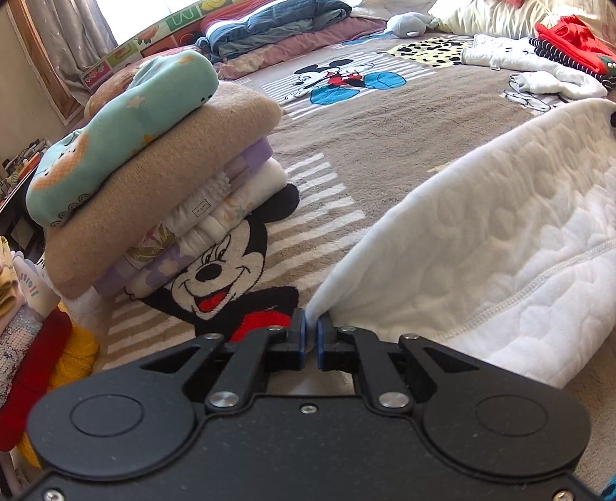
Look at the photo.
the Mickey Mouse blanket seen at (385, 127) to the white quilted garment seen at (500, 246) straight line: 235 mm
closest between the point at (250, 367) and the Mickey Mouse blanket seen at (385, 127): the point at (250, 367)
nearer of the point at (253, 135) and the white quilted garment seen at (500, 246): the white quilted garment seen at (500, 246)
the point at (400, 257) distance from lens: 141 mm
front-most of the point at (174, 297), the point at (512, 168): the point at (512, 168)
